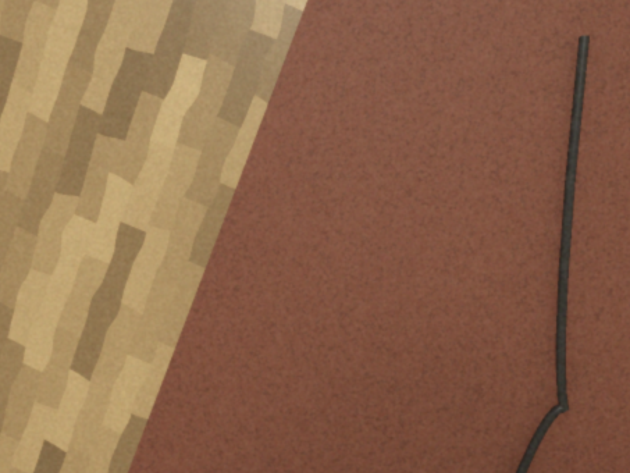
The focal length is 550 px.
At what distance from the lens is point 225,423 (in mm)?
228

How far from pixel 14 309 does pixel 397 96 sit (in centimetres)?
18.3

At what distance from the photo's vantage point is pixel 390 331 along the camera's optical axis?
0.702 ft

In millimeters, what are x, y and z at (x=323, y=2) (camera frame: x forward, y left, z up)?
(201, -3, 86)

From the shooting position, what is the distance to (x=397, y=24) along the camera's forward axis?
19.9cm

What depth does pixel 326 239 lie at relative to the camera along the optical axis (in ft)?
0.697

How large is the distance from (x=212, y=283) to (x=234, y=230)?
0.024 meters

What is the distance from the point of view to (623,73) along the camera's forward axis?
19.1 centimetres

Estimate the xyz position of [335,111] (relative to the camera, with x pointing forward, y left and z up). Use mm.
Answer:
(206, -8, 47)

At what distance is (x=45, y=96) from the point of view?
220mm

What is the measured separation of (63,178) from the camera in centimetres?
22.3

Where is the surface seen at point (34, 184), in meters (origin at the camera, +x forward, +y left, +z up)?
(0.225, 0.117, 0.022)

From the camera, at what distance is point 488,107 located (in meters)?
0.199

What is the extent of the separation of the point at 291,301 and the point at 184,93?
0.092 metres

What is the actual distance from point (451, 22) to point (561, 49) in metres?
0.039

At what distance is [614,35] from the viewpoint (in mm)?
190
